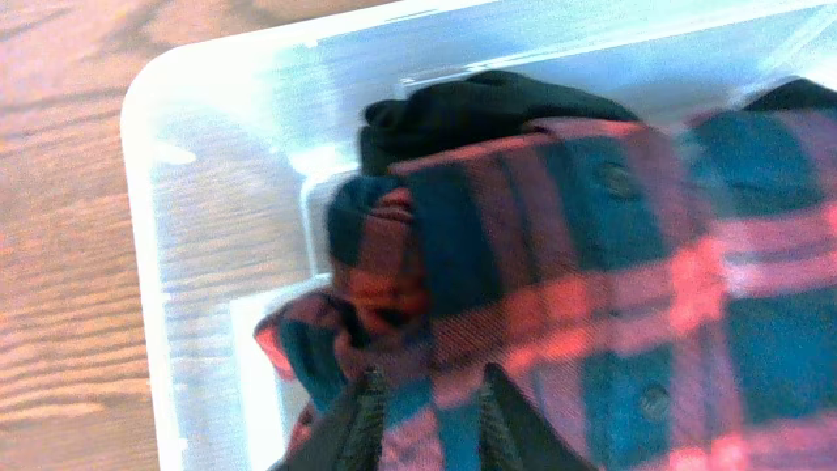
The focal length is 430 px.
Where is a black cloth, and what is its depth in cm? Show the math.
Pixel: (475, 110)
Edges: (360, 139), (582, 91)
Apparent size = √((582 − 360)² + (139 − 91)²) = 227 px
True size ≈ 10.0 cm
Distance from the camera = focal length × true size / apparent size = 430 × 10.0 / 227 = 18.9 cm
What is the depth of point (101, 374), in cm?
28.3
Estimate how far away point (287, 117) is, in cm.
20.4
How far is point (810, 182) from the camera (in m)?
0.152
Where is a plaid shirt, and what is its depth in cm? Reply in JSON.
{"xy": [623, 249], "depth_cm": 13.7}
